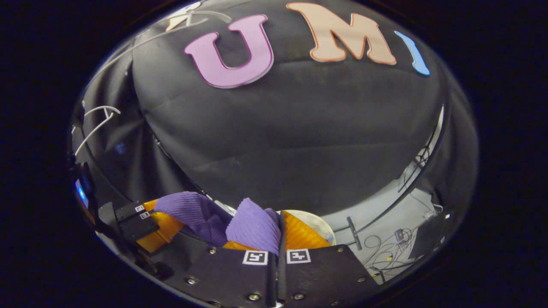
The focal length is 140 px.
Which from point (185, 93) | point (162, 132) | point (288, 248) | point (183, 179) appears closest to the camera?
point (288, 248)

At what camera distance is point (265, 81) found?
0.35m

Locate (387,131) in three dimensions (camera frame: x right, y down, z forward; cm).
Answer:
(45.4, -12.1, 40.8)

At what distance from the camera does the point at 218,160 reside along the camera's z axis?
0.53 meters

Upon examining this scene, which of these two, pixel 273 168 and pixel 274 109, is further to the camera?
pixel 273 168

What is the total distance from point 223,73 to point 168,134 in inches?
13.87

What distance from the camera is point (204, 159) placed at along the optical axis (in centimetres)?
52.4

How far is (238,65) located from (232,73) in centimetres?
3.3

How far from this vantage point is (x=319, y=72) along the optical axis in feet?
1.02

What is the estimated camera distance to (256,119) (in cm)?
43.9

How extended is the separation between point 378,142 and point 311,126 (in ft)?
1.01

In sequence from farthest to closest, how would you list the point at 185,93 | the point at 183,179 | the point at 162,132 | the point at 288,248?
1. the point at 183,179
2. the point at 162,132
3. the point at 185,93
4. the point at 288,248

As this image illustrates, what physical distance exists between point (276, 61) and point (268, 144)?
32.7cm

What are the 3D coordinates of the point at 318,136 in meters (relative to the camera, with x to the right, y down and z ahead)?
(0.152, -0.085, 0.464)

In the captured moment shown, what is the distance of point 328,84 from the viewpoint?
33.5cm

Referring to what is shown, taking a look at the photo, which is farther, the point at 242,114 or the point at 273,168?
the point at 273,168

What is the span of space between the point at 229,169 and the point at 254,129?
0.757ft

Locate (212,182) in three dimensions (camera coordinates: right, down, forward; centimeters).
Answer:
(-31.1, 14.2, 61.2)

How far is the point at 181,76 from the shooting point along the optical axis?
0.964 feet

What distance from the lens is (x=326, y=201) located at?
0.73 meters

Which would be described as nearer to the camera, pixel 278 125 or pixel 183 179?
pixel 278 125

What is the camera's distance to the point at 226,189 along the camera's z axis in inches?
25.53

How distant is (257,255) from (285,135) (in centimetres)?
44.2
